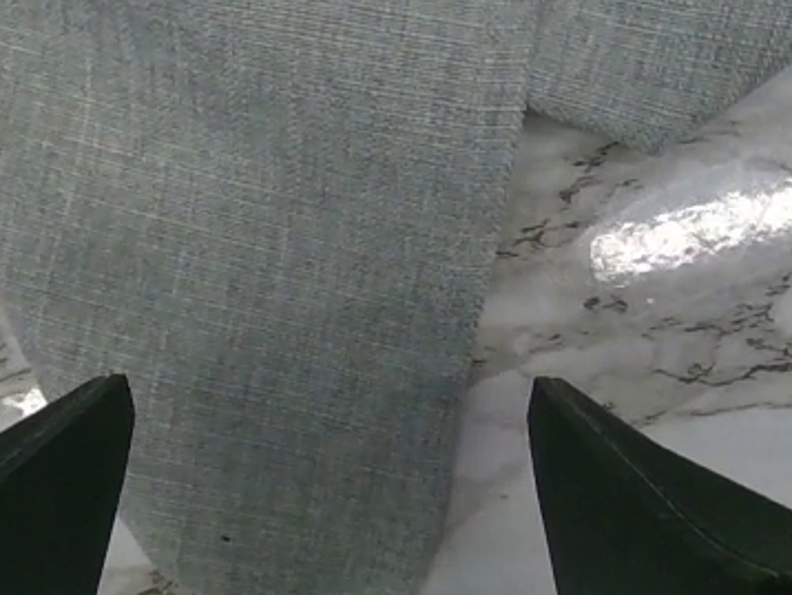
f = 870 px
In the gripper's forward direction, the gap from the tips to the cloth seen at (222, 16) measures 6.0cm.
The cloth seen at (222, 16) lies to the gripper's left.
